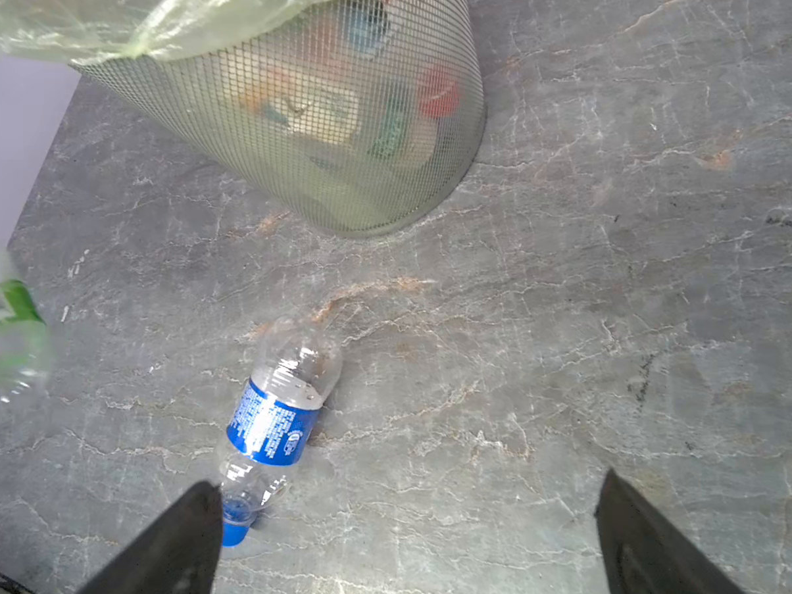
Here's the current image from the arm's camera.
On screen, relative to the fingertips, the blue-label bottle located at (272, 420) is higher.
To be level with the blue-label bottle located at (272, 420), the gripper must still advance 16.4 centimetres.
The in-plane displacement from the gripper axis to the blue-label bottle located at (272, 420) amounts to 9.1 centimetres left and 14.7 centimetres down.
